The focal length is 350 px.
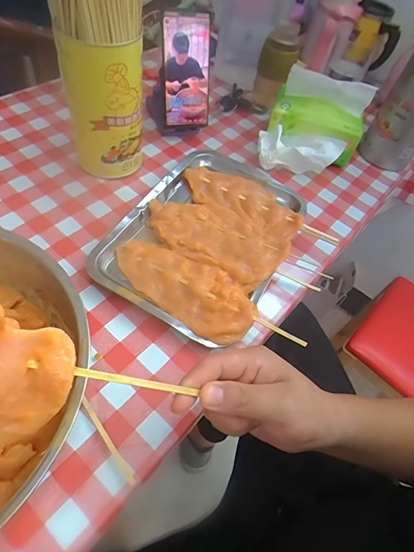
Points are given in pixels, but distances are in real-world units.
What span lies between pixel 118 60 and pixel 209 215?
0.681ft

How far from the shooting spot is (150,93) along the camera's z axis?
63.7cm

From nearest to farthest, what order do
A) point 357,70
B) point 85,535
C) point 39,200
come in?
point 85,535, point 39,200, point 357,70

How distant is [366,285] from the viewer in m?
1.03

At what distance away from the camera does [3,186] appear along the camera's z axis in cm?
48.2

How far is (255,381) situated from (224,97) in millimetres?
539

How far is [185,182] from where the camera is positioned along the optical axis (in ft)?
1.72

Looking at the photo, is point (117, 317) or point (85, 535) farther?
point (117, 317)

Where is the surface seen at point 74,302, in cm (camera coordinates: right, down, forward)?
(-11.2, 2.2, 29.7)

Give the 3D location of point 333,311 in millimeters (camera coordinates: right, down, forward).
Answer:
(413, 116, 1142)

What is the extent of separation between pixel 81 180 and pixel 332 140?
0.37 metres

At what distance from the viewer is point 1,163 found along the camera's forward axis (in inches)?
19.87

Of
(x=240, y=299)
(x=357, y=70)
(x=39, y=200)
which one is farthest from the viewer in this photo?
(x=357, y=70)

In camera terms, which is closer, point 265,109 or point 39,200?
point 39,200

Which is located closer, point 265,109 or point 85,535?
point 85,535

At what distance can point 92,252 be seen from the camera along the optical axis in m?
0.42

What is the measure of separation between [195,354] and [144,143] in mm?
360

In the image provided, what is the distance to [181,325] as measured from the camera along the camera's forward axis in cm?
38.6

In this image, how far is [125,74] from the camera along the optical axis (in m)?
0.42

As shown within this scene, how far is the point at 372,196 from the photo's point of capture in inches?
21.09

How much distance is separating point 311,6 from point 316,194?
1.326ft

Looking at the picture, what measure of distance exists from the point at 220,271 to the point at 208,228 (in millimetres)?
64

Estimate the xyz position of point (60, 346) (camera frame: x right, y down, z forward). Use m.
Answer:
(-0.084, 0.041, 0.201)
